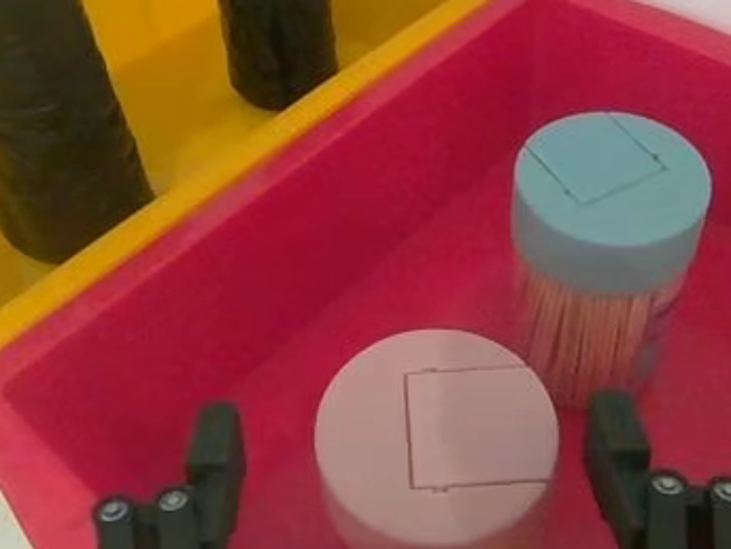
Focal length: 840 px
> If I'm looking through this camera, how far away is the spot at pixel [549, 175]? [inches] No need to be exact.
About 8 inches from the camera.
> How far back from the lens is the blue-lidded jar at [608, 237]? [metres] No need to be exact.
The camera is 0.19 metres from the blue-lidded jar at [608, 237].
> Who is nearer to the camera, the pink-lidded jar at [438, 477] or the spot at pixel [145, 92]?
The pink-lidded jar at [438, 477] is closer.
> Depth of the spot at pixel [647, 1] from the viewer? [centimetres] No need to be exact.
Maybe 29 centimetres.
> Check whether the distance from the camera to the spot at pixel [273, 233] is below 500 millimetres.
Yes
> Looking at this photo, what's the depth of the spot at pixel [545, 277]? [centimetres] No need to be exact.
Roughly 21 centimetres.
